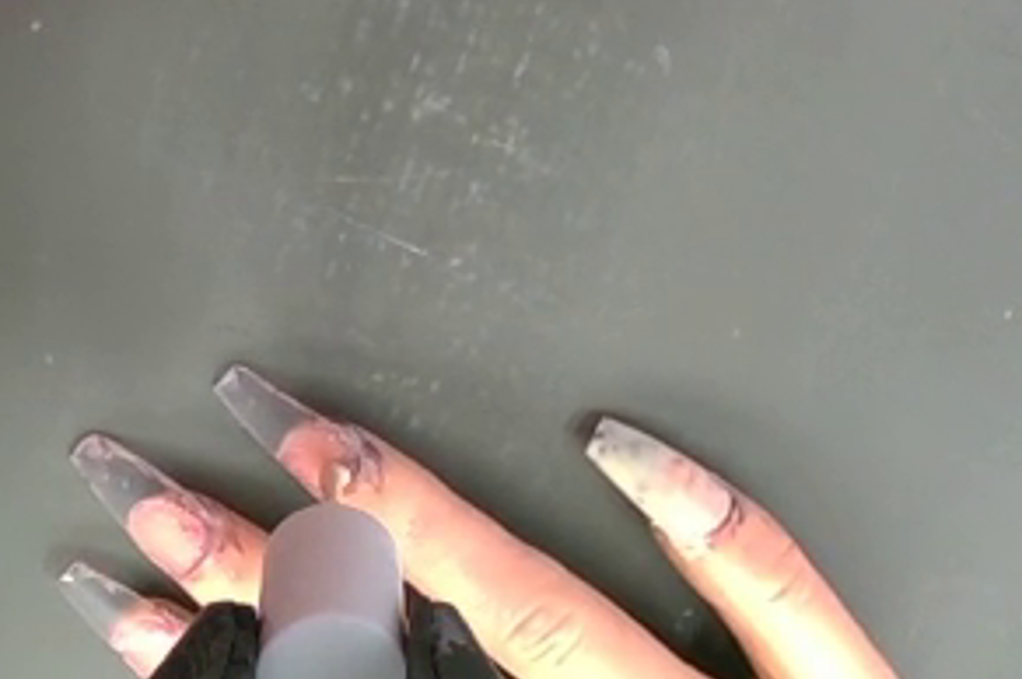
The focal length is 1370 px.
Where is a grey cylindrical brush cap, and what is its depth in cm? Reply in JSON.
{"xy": [330, 631], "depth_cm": 13.3}
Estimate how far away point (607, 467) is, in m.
0.21
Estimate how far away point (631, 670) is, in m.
0.20
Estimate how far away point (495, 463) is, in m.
0.21
